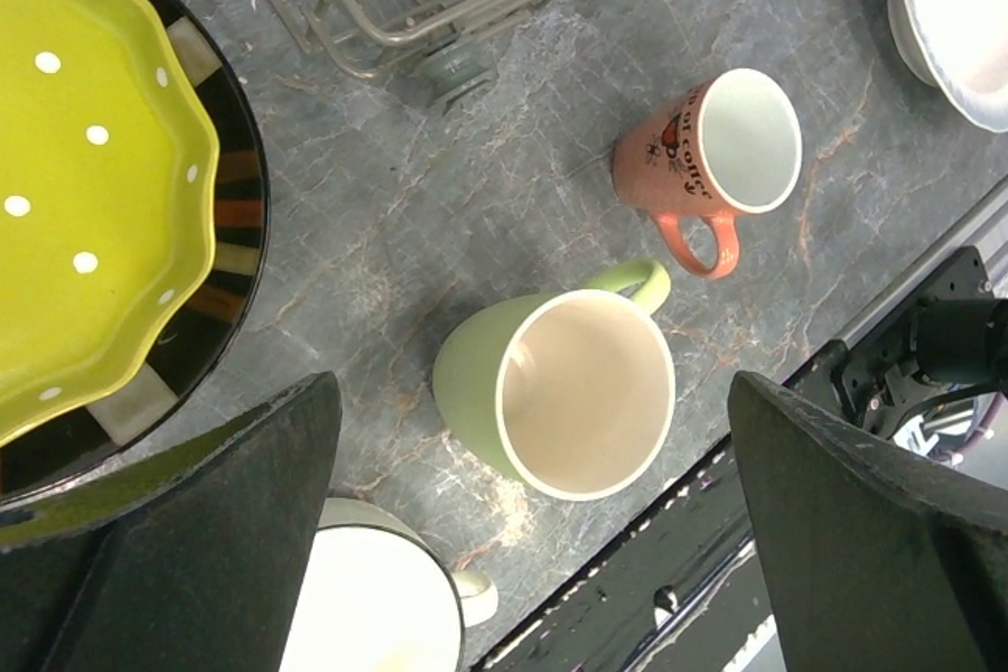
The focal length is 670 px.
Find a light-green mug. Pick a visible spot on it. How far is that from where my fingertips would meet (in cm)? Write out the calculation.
Where the fingertips would meet: at (533, 385), depth ~ 14.9 cm
Light-green mug: at (553, 377), depth ~ 33.8 cm
Forward = object depth - fingertip depth = 33.8 - 14.9 = 18.9 cm
Right of the fingertips ~ 0.7 cm
Down from the fingertips ~ 2.0 cm
Distance = sqrt(forward**2 + right**2 + down**2) = sqrt(18.9**2 + 0.7**2 + 2.0**2) = 19.0 cm
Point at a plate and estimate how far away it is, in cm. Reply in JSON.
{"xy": [44, 134], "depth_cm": 23.9}
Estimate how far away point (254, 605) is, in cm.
10.3
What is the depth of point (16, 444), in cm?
23.6
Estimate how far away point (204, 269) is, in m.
0.251
